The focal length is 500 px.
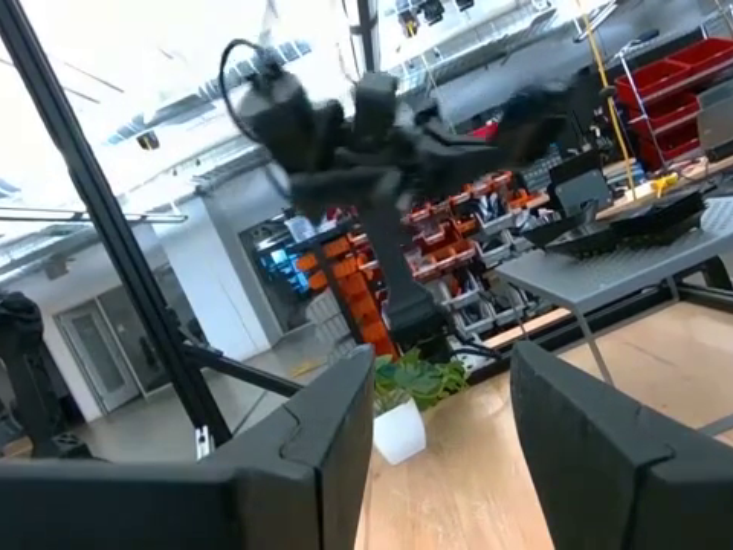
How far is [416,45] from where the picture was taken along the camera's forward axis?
4072mm

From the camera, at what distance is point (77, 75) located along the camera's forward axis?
3322 millimetres

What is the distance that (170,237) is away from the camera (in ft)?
16.21

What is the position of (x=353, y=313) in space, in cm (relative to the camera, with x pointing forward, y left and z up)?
(260.5, 6.4, -20.3)

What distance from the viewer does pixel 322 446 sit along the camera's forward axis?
0.06 meters

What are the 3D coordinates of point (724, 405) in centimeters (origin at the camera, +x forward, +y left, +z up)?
(41.7, -31.5, -11.5)

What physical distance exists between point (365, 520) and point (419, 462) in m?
0.10

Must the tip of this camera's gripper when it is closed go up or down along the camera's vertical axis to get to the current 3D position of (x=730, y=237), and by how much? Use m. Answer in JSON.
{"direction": "up", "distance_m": 0.049}

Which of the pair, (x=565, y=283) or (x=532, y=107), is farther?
(x=565, y=283)

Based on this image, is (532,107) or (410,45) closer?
(532,107)

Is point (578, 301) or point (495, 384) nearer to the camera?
point (578, 301)

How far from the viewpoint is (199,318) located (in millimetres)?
4896

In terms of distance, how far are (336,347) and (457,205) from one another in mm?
1037

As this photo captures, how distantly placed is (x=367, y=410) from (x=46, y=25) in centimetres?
365.6

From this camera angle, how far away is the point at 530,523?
389 millimetres

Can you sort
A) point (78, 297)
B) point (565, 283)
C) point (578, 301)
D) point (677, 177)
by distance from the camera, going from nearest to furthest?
point (578, 301)
point (565, 283)
point (677, 177)
point (78, 297)

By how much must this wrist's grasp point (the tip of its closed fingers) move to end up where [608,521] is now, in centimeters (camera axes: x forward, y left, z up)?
(-4.4, -1.7, -1.4)

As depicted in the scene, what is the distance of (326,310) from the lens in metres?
2.74

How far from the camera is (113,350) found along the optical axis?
4619 mm

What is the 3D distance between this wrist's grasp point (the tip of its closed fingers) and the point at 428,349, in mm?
624

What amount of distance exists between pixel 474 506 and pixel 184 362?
1.522ft

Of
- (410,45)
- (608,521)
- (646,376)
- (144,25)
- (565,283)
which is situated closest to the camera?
(608,521)

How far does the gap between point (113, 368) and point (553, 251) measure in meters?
4.86

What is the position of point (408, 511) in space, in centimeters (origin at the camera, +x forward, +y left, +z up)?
(48.3, -4.2, -23.2)

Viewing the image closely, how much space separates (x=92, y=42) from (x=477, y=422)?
3521 millimetres

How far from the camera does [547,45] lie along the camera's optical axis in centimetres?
431.9

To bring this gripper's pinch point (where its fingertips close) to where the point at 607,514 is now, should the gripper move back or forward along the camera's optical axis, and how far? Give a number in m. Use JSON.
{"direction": "back", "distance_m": 0.043}
